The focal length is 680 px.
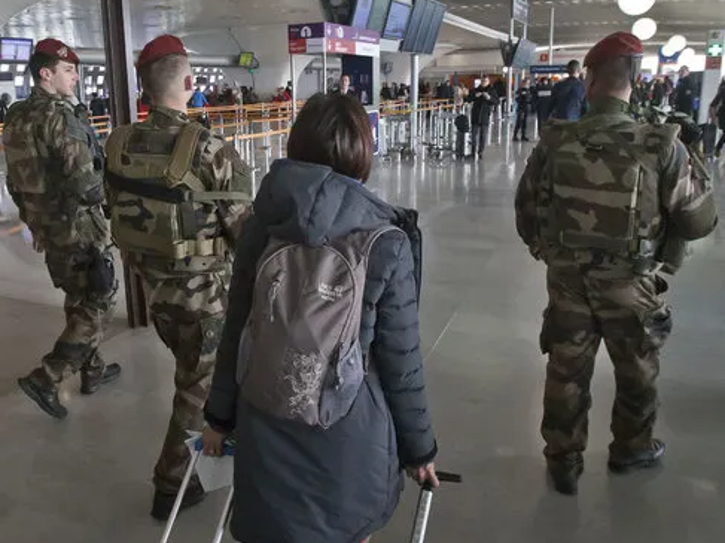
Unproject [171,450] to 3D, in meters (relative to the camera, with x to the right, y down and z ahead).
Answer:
(-0.75, 0.71, 2.72)

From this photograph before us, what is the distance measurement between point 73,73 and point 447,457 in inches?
104

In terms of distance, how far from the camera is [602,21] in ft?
125

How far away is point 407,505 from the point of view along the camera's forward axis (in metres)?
2.81

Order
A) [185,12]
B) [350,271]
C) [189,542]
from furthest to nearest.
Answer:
[185,12], [189,542], [350,271]

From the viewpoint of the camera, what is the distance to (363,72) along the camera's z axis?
521 inches

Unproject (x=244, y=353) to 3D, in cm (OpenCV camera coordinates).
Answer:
(-27, 19, 157)

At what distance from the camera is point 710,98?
1616 centimetres

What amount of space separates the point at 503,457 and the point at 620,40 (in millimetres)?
1874

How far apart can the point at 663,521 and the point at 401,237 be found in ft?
6.40

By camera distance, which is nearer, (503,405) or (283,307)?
(283,307)

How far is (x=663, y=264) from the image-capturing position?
273 cm

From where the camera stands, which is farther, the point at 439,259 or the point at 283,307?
the point at 439,259

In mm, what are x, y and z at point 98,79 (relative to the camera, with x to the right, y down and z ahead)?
(-15083, -11006, 39376)

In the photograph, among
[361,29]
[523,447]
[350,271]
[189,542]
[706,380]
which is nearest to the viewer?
[350,271]

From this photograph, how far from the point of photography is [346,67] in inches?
523

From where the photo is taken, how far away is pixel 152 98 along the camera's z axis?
99.0 inches

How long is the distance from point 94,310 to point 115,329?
138 cm

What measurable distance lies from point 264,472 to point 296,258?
0.49m

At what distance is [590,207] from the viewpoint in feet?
8.43

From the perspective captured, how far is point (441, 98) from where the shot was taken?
67.2 feet

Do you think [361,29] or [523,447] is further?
[361,29]

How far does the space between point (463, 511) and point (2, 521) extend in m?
1.84
